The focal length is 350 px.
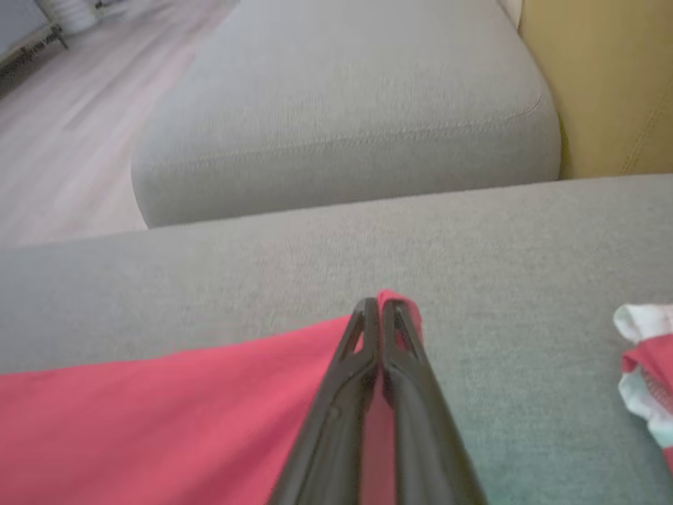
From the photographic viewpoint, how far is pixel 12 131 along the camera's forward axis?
1.680m

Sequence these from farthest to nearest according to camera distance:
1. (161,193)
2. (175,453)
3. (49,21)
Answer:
(49,21) > (161,193) > (175,453)

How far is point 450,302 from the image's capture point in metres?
0.181

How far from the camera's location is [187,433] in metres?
0.157

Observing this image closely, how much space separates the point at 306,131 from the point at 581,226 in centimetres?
30.2

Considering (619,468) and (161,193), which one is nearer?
(619,468)

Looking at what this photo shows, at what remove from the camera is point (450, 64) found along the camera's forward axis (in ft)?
1.380

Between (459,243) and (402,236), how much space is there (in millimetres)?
38

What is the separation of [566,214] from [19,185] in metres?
1.670

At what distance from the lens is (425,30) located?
48.8 centimetres

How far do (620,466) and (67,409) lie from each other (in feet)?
0.846

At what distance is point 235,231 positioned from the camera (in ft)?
0.940

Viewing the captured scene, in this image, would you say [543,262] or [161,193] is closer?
[543,262]

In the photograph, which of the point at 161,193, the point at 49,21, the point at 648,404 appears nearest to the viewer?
the point at 648,404

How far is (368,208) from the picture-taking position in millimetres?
276

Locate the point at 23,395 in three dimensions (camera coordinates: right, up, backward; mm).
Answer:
(-173, -79, -197)

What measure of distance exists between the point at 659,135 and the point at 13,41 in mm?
3035

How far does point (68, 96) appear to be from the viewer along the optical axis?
1.814 meters

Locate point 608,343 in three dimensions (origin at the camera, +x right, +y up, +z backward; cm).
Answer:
(12.9, -4.2, -14.6)

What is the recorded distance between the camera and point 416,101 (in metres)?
0.389

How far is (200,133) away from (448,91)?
0.976 feet

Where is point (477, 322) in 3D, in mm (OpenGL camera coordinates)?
(72, -36, -168)

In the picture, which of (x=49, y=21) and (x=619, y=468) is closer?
(x=619, y=468)
